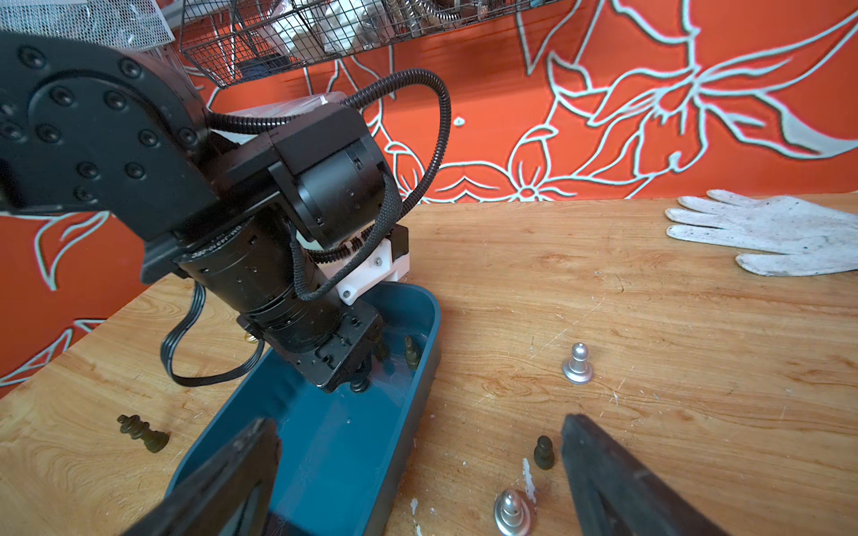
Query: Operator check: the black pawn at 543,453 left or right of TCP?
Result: right
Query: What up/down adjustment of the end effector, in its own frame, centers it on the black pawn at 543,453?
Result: down: 13.6 cm
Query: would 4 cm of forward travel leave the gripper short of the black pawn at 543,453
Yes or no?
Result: yes
